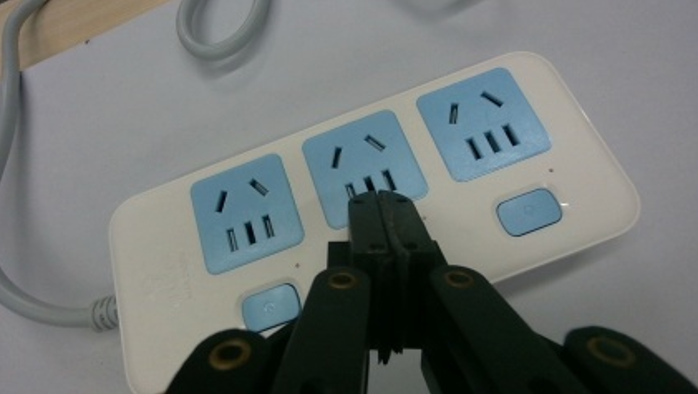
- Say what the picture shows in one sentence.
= A black gripper is positioned over a white power strip with blue sockets on a pale surface.
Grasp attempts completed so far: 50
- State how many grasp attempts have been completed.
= 50 grasp attempts
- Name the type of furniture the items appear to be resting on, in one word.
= Table
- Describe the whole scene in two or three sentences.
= A white power strip with three blue socket panels and blue buttons lies on a pale surface, with a grey cord coming from its left end. The black jaws of a gripper reach in from the bottom of the view, in front of the strip. A bit of light wood shows in the top left corner.
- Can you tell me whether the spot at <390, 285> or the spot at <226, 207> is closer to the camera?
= spot at <390, 285>
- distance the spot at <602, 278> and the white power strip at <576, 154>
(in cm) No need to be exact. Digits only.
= 5
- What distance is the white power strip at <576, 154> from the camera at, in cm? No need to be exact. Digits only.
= 11
